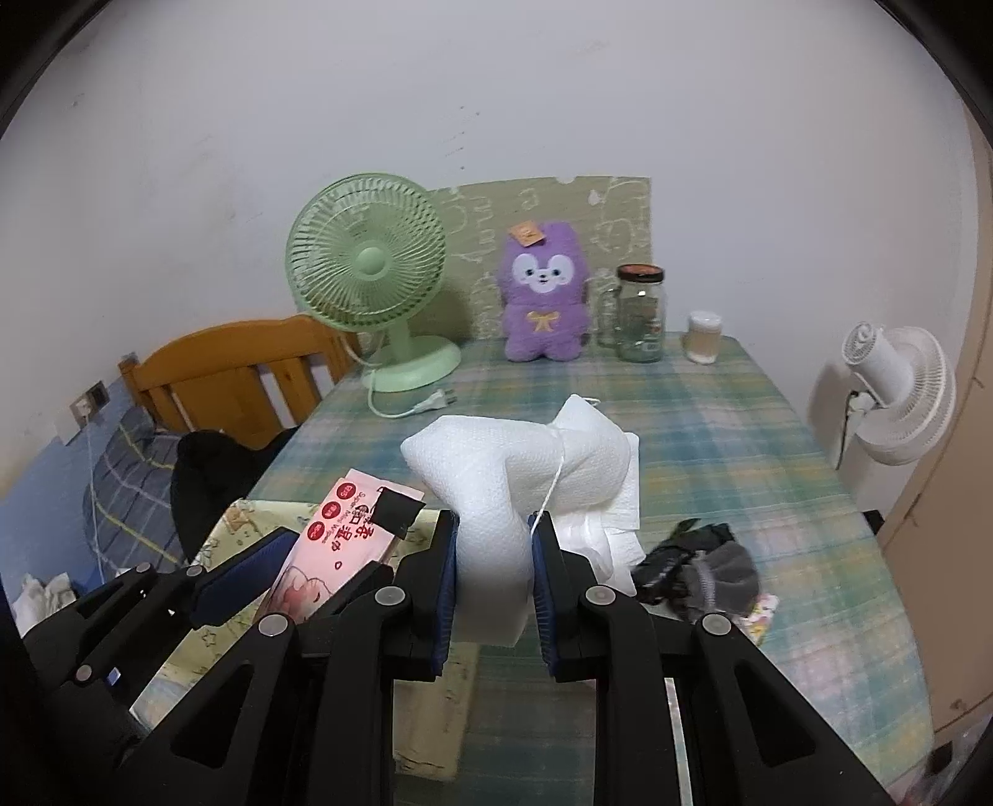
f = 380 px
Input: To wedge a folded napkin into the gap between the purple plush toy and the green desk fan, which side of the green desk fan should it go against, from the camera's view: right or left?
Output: right
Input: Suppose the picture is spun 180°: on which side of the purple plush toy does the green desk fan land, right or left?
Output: right
